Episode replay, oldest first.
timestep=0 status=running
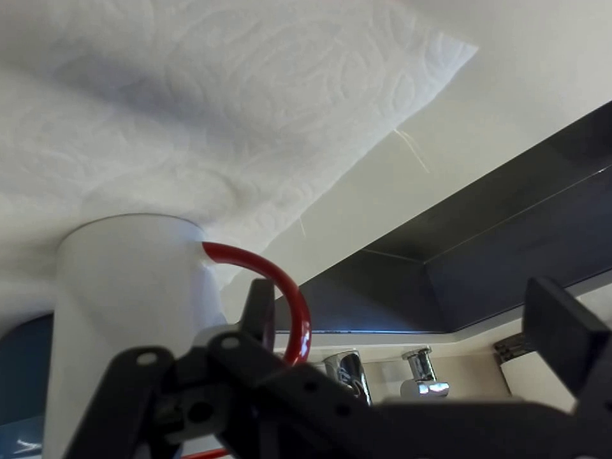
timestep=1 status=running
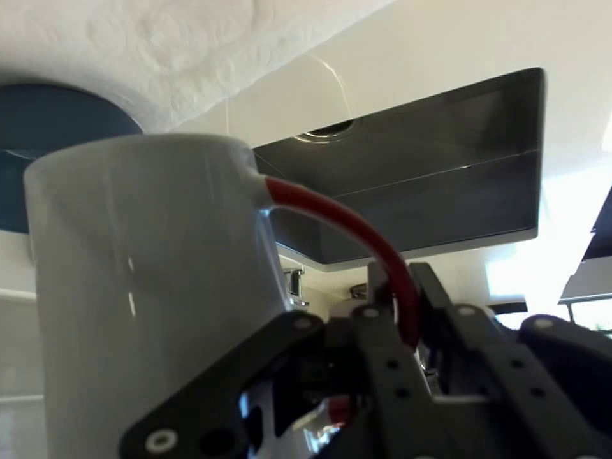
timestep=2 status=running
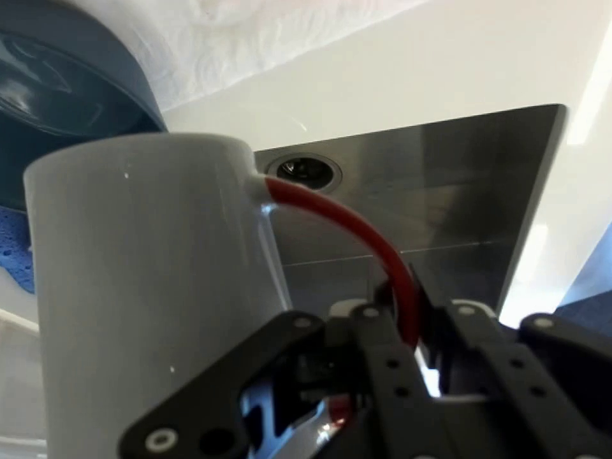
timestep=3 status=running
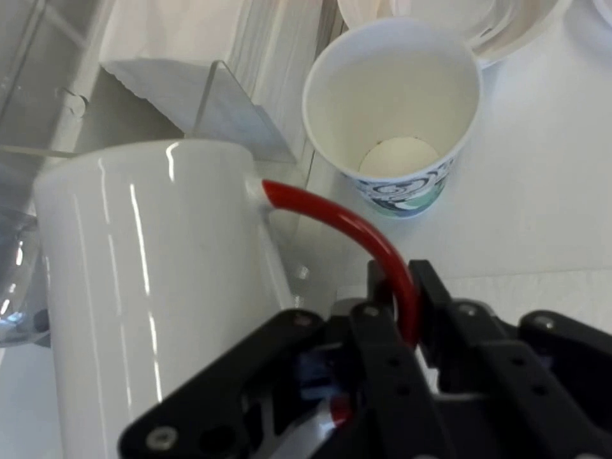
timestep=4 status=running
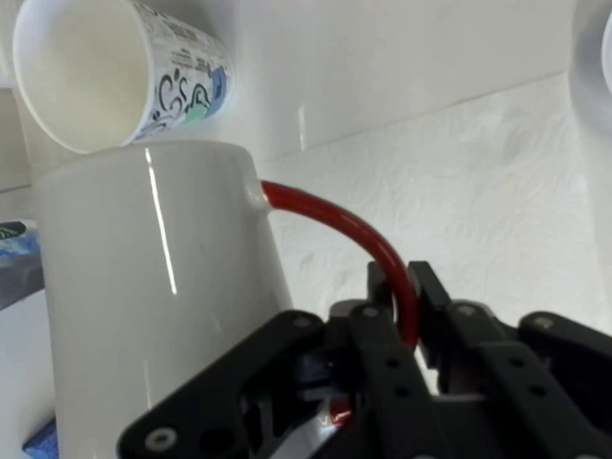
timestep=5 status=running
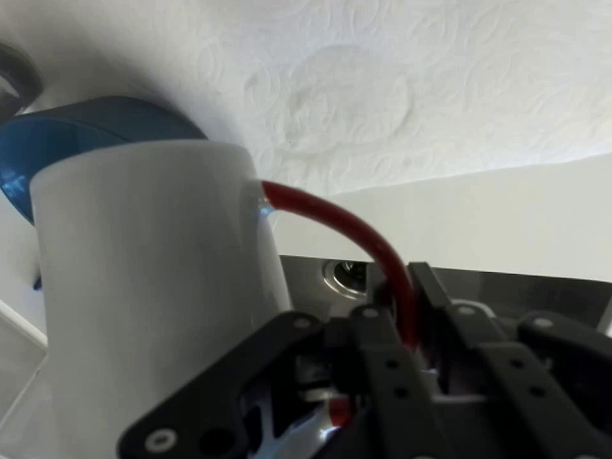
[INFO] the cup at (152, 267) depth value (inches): 5.1
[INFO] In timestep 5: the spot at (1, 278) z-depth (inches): 16.8
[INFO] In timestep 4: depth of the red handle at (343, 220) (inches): 5.9
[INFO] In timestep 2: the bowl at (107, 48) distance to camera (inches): 10.7
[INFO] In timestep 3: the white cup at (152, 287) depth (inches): 5.0
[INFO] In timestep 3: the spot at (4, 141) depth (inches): 10.1
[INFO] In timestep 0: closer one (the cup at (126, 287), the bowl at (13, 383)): cup
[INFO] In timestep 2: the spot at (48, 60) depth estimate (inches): 12.3
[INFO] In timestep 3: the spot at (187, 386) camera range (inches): 3.8
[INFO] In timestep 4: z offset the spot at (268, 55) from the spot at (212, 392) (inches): 9.2
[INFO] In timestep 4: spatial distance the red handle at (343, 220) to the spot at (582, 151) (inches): 8.1
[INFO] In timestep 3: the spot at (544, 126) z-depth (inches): 12.7
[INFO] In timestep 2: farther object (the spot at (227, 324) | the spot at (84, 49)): spot at (84, 49)
